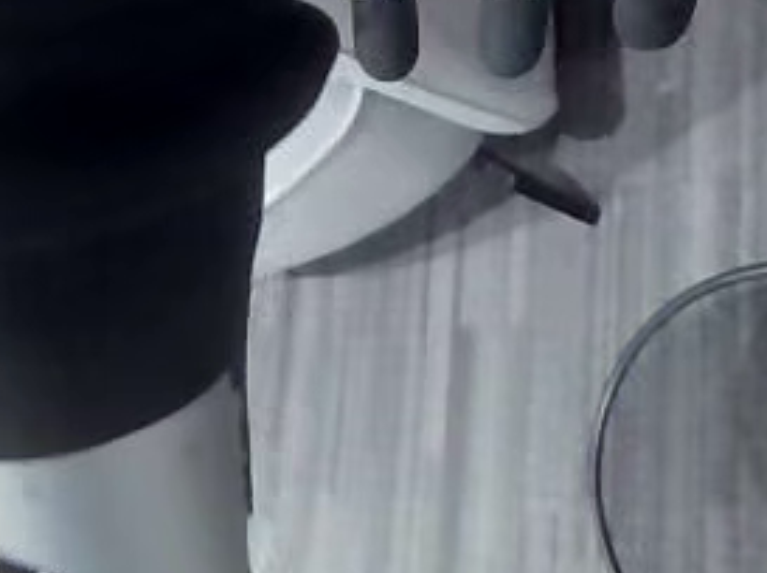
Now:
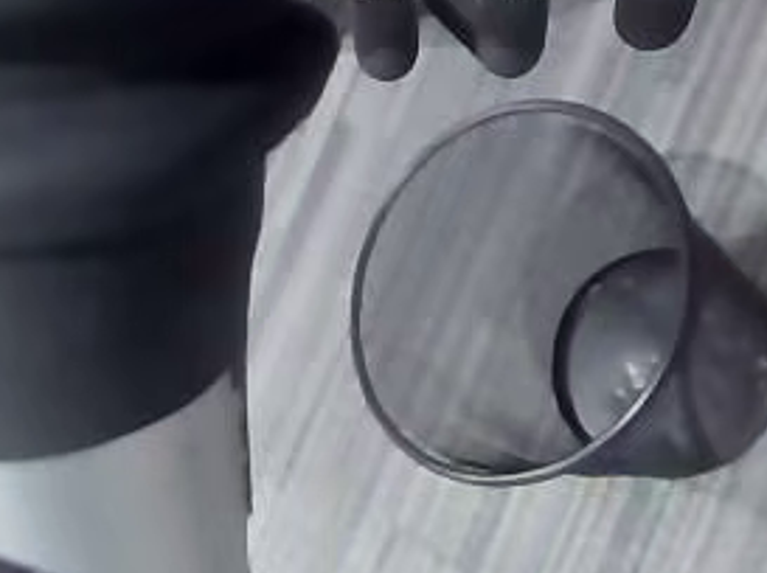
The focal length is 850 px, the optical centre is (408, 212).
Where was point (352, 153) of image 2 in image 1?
[479, 357]
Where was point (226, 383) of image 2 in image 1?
on the gripper
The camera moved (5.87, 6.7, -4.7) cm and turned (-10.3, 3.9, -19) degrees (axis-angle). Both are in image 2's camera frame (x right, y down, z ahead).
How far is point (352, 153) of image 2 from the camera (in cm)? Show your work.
In image 1: (479, 357)
Lens distortion: small
Without the rotation = (479, 357) rotated by (10.3, -3.9, 19) degrees = (396, 211)
Shift in y = 211 - 153 = 58 px
Pixels from centre = 211 - 212 = -1 px
Depth = (focal length × move down - pixels from centre × move ahead) / shift = (850 × 6.7 - (-1) × (-4.7)) / 58 = (5695 - 4.7) / 58 = 5690.3 / 58 = 98.1 cm
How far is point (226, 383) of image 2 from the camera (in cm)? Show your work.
In image 1: it moves with the camera, so can't triangulate
Depth ≈ 6.3 cm
